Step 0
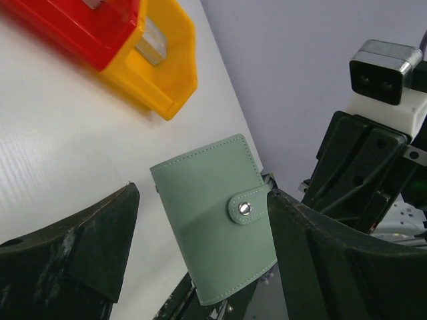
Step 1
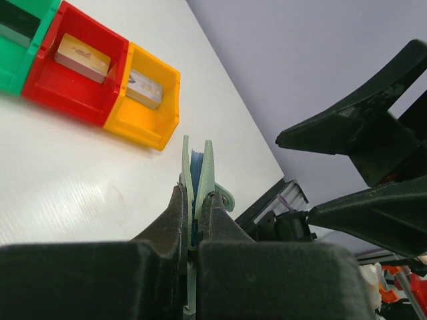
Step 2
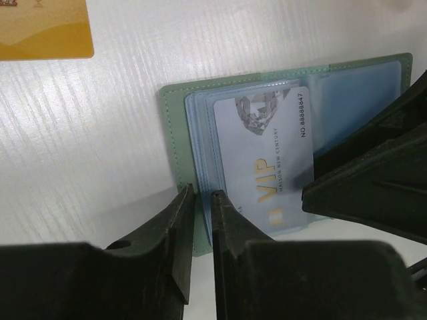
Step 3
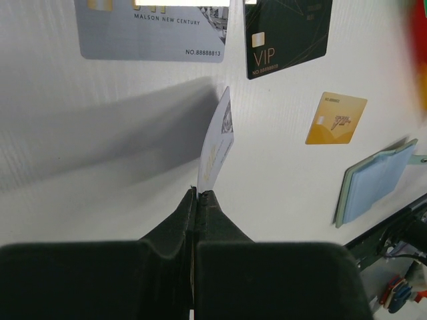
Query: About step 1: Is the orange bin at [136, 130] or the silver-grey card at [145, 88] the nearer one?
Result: the orange bin
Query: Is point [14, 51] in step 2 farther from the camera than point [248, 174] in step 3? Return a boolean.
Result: false
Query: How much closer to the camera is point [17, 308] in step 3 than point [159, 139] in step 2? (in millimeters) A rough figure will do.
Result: 116 millimeters
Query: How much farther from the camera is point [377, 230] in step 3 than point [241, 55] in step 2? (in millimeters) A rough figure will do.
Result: 406 millimeters
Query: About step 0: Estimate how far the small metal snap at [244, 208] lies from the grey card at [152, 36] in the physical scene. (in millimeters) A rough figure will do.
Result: ~347 millimeters
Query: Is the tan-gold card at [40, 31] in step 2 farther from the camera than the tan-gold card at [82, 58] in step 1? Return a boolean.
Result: false
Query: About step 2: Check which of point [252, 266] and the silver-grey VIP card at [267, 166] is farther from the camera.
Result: the silver-grey VIP card at [267, 166]
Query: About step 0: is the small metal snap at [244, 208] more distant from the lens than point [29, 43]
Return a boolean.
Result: false
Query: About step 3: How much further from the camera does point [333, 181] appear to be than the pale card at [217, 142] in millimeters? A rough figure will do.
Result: ~175 millimeters
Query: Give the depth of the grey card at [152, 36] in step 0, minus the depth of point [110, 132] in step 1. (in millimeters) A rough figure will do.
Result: -75 millimeters
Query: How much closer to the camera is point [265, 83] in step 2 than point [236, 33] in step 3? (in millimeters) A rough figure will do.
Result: 26 millimeters
